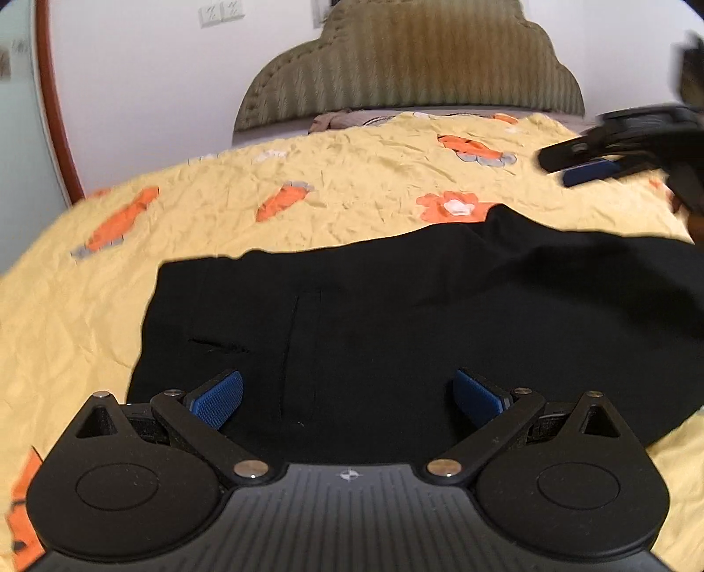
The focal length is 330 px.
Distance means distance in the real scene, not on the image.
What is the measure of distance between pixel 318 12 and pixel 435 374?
1.461m

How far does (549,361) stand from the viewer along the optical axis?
0.152 metres

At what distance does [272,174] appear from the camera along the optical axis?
456 millimetres

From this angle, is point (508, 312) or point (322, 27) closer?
point (508, 312)

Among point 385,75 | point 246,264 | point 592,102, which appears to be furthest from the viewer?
point 592,102

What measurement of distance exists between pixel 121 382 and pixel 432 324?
0.197 meters

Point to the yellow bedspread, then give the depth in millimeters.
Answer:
(335, 198), 365 millimeters

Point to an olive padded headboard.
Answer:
(409, 62)

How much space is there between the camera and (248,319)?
0.185 metres

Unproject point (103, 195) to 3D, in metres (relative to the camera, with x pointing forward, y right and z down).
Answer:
(0.560, -0.549, -0.220)

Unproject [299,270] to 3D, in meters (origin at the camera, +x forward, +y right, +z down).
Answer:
(0.218, -0.033, -0.015)

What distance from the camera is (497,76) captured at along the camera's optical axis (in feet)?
4.286

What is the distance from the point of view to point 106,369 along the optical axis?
0.578 feet

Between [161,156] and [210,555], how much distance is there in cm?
145.0

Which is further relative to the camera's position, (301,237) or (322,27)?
(322,27)

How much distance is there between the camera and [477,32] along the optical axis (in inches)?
44.78

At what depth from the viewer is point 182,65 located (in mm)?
933

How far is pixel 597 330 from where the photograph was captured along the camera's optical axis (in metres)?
0.164

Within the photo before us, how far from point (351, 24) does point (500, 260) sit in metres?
1.335
